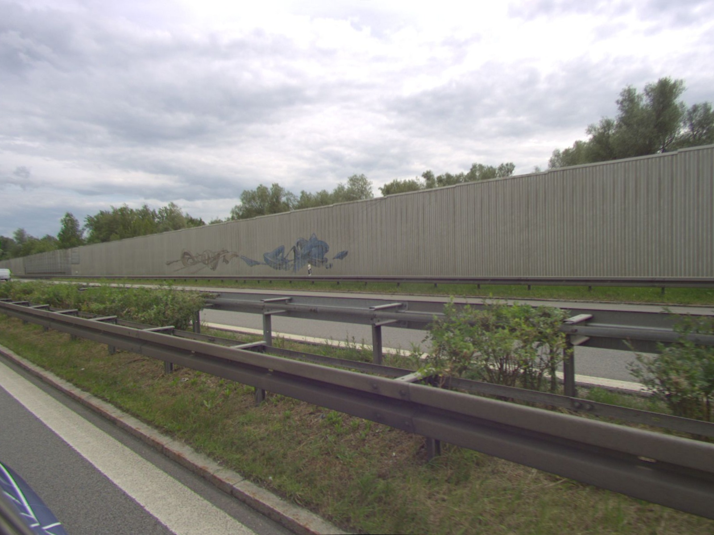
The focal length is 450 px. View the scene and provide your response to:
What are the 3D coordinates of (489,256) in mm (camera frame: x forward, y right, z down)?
(18226, 5464, -460)

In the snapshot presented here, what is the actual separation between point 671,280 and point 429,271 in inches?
383

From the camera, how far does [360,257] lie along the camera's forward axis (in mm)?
23450

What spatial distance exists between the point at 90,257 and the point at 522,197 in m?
59.9

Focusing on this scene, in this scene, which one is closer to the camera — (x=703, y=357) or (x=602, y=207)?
(x=703, y=357)

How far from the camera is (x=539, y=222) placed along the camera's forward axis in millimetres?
16729

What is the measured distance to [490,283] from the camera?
53.0ft

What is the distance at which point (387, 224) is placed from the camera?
2202cm

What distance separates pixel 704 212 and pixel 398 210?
11920mm

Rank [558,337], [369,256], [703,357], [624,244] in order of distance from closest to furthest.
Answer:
[703,357]
[558,337]
[624,244]
[369,256]

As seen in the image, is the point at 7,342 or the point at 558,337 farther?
the point at 7,342

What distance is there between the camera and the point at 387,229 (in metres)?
22.1

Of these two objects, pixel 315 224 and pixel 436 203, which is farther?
pixel 315 224

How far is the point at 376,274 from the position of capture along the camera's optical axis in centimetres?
2267

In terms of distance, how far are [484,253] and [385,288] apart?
15.0 feet

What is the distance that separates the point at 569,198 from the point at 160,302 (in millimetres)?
14268

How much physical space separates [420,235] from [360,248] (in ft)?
13.1

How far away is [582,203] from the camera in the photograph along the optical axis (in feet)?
51.2

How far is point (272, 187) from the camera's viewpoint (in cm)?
6044

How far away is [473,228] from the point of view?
61.2 ft

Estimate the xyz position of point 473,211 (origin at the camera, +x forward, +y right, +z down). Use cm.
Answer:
(1864, 493, -228)

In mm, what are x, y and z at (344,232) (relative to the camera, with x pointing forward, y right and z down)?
(24262, -688, -1822)

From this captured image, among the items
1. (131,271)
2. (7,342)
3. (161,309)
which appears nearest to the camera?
(161,309)
